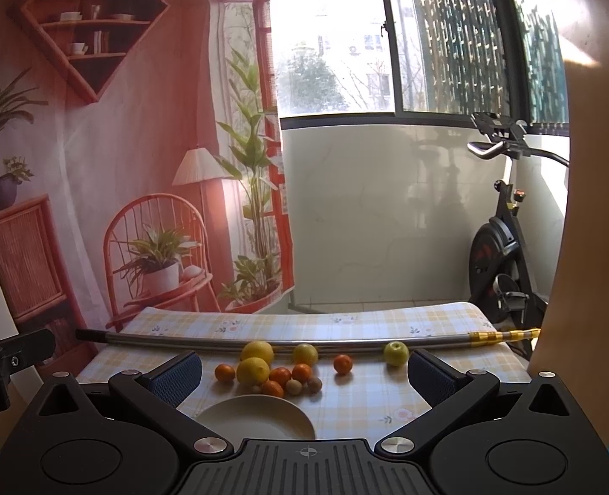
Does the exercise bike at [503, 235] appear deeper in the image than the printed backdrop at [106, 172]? Yep
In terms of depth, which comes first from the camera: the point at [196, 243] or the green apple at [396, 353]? The green apple at [396, 353]
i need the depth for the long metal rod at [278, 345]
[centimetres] Approx. 61.2 centimetres
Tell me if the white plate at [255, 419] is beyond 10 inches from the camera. Yep
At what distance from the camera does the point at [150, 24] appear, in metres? Approx. 0.784 metres
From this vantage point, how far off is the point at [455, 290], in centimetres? Approx. 168.5 centimetres
